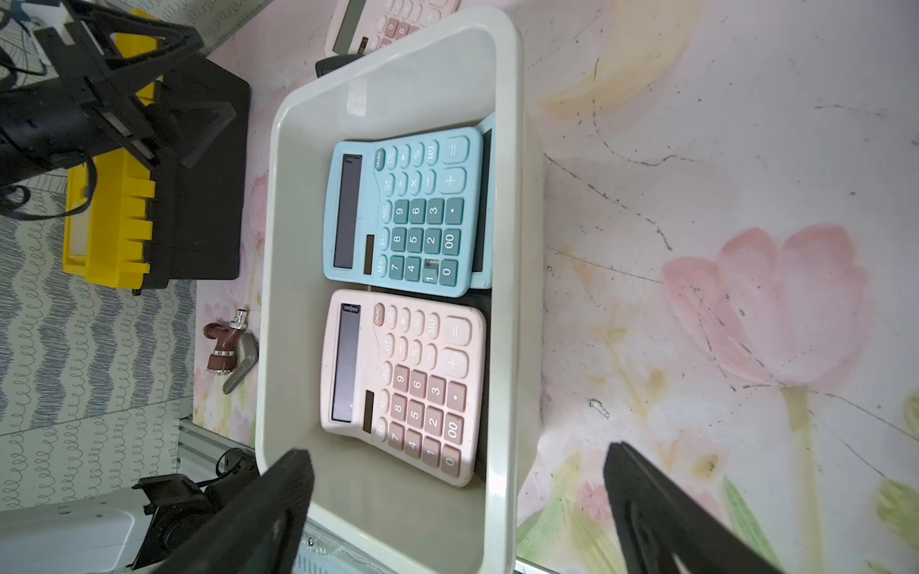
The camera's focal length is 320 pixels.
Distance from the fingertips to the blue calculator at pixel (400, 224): 20.1 cm.
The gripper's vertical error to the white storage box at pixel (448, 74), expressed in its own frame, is 10.6 cm up.
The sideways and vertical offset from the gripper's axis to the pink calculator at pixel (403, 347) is 4.3 cm left and 7.2 cm down.
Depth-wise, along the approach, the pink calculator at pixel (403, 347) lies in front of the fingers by 14.5 cm.
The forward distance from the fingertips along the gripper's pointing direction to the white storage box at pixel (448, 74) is 18.0 cm.
